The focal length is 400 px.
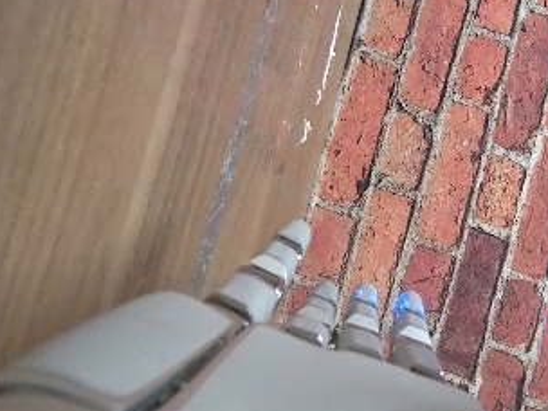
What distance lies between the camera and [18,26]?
144 mm

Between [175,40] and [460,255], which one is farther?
[460,255]

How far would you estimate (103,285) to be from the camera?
0.659ft

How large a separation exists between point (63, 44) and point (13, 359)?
0.322 ft

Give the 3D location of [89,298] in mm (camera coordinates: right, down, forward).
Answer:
(-71, 37, 194)

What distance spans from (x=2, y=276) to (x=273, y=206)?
0.845 ft

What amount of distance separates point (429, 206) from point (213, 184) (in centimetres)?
32.9

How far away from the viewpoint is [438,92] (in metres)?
0.52

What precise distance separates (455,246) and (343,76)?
0.26 m

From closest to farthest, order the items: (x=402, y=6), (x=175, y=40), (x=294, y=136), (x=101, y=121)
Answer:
1. (x=101, y=121)
2. (x=175, y=40)
3. (x=294, y=136)
4. (x=402, y=6)

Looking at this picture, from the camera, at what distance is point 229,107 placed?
10.79 inches

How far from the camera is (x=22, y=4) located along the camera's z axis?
0.14 meters

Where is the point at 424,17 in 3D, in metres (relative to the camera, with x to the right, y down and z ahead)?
(0.206, -0.239, 0.543)

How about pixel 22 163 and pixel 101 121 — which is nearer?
pixel 22 163

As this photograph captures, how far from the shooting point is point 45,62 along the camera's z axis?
0.506 feet

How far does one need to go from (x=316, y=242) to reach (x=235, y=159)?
257 mm

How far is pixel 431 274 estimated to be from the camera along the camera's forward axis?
19.32 inches

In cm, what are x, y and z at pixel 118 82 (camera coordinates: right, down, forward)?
(-5.4, -4.1, 18.3)

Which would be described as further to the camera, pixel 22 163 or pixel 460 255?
pixel 460 255

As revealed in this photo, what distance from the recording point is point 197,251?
276 mm

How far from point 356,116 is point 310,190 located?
0.368ft

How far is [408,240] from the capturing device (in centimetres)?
50.4

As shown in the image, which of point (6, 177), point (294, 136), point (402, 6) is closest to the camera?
point (6, 177)
